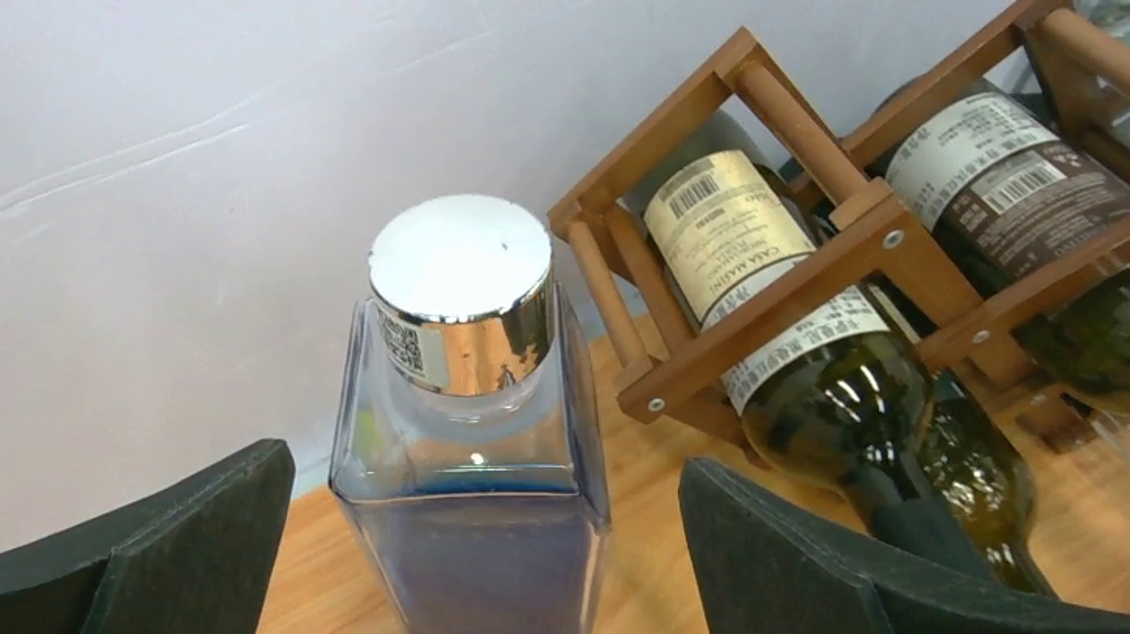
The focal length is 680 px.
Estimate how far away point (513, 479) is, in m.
0.136
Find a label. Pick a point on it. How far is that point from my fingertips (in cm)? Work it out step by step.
Where the fingertips would meet: at (484, 464), depth ≈ 14.9 cm
Label: at (987, 175), depth ≈ 32.6 cm
Forward = object depth - fingertip depth = 32.6 - 14.9 = 17.7 cm
Right of the fingertips ≈ 24.6 cm
Down from the fingertips ≈ -11.9 cm
Distance = sqrt(forward^2 + right^2 + down^2) = sqrt(17.7^2 + 24.6^2 + (-11.9)^2) = 32.6 cm
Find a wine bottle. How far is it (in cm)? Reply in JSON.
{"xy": [831, 396], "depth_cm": 25.9}
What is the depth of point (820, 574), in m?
0.086
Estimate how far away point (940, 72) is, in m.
0.332
